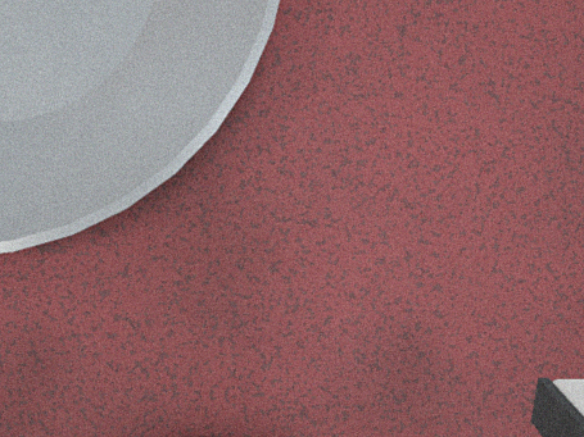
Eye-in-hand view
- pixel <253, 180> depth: 14.9 centimeters
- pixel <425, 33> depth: 15.2 centimeters
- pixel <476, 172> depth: 15.5 centimeters
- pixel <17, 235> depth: 11.9 centimeters
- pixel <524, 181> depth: 15.6 centimeters
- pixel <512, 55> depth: 15.5 centimeters
